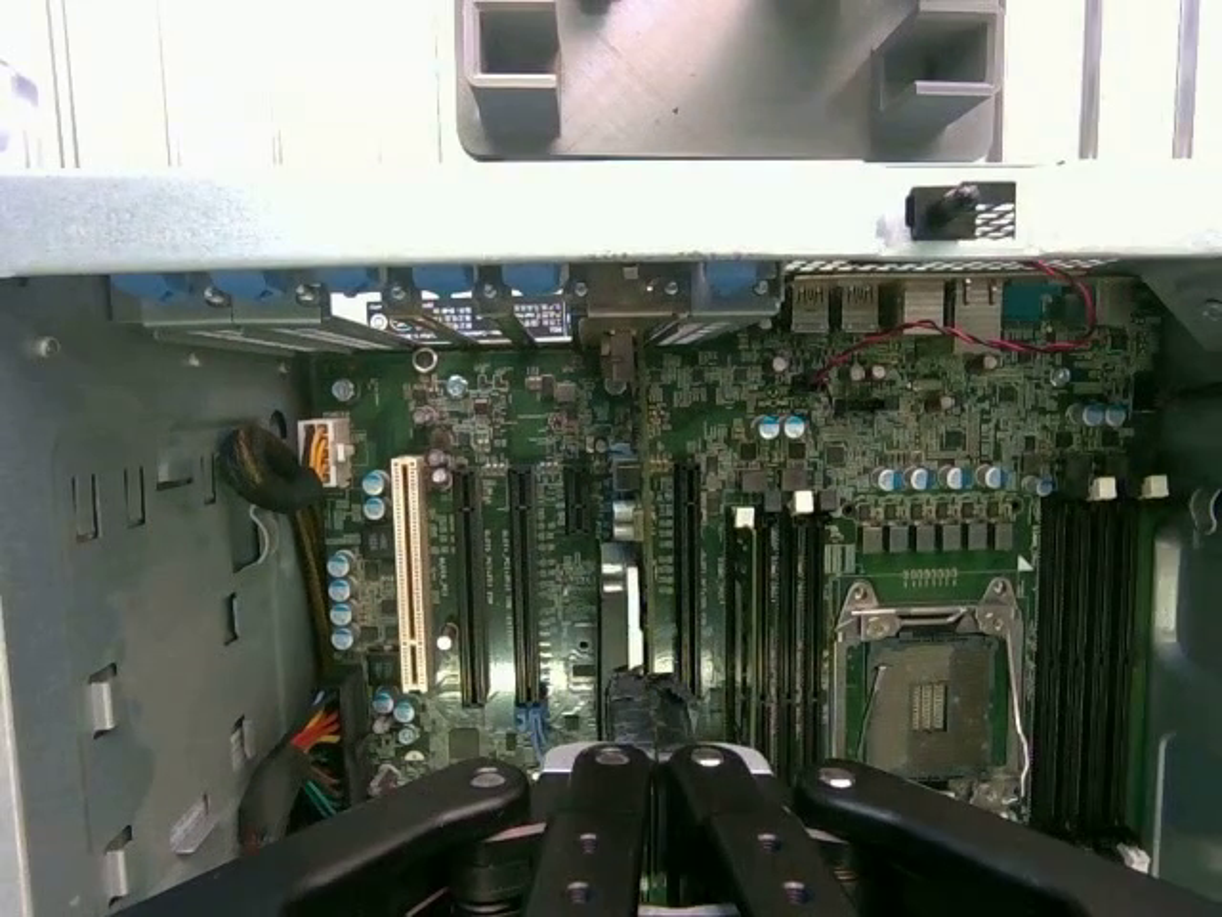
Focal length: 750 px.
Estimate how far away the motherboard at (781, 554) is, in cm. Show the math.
Real size ≈ 30.6 cm
Opposite edges: (329, 554), (1129, 554)
Size in pixels = 1129 − 329 = 800 px
Distance from the camera = focal length × real size ÷ size in pixels = 750 × 30.6 ÷ 800 = 28.7 cm
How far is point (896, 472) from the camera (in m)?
0.281
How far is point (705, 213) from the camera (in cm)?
12.8
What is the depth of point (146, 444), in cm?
18.1
